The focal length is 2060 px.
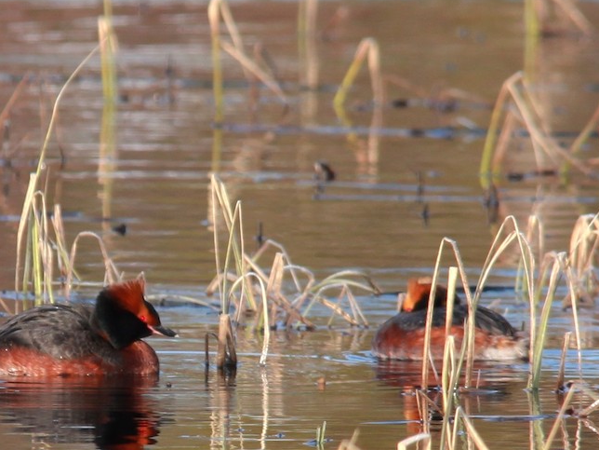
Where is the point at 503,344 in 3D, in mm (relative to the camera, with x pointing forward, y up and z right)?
(11362, -654, 1120)

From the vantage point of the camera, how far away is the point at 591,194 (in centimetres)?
1707

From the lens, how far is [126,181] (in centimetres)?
1713

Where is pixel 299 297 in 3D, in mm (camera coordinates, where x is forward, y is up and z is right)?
(11868, -417, 3)

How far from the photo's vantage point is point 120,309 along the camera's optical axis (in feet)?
35.4

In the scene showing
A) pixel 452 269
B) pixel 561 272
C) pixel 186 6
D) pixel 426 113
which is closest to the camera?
pixel 452 269

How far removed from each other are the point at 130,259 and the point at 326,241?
157 cm

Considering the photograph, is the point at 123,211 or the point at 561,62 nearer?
the point at 123,211

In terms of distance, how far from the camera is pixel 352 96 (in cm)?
2283

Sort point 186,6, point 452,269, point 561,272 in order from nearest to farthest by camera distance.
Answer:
point 452,269, point 561,272, point 186,6

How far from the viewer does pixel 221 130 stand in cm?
2018

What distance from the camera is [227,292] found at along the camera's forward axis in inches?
476

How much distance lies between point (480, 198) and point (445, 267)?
3190 millimetres

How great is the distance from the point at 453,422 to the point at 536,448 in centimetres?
64

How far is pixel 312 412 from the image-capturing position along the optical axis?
9876 millimetres

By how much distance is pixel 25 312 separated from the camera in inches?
421

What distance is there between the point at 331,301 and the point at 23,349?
2.22 metres

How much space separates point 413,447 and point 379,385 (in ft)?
4.41

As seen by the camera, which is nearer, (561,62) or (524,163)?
(524,163)

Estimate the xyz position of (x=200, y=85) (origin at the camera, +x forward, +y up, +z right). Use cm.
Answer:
(2334, 158, -112)

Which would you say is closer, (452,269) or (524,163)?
(452,269)

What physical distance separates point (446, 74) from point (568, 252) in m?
10.9

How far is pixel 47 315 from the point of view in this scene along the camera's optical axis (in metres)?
10.7
